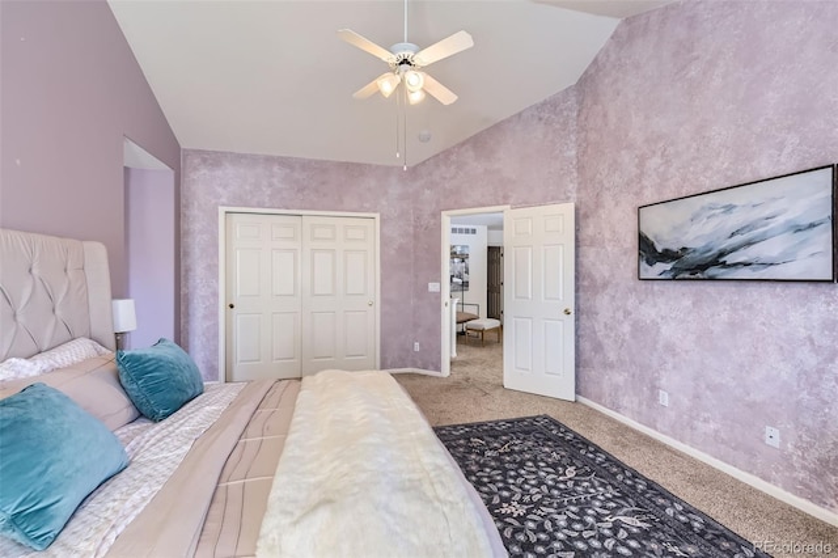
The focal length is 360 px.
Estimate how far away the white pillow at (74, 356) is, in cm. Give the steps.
Edges: (28, 359), (111, 351)
Real size ≈ 39.8 cm
Size in the image = √((111 - 28)² + (359 - 351)²) = 83 px
Distance = focal length × real size / size in the image = 360 × 39.8 / 83 = 172.6 cm
